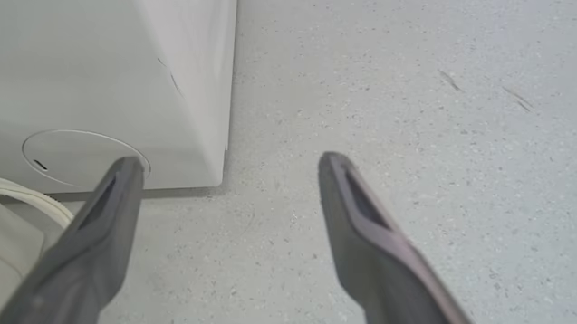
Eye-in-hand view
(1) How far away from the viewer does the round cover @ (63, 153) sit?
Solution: 35.0 centimeters
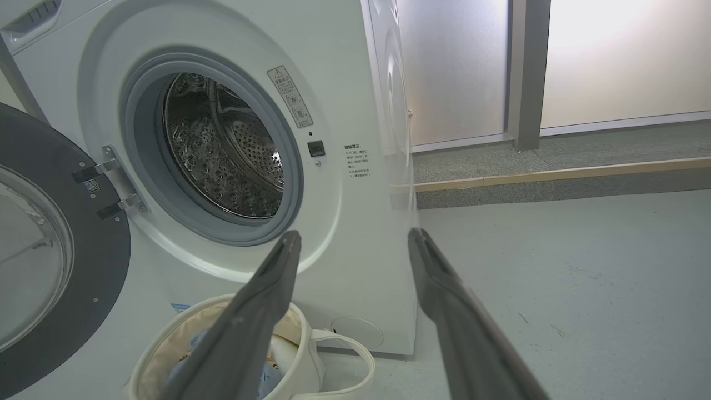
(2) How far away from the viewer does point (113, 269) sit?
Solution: 48.0 centimeters
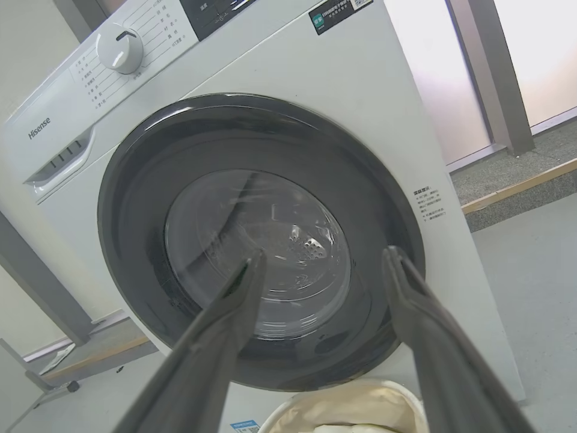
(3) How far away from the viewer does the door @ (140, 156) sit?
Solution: 41.5 centimeters
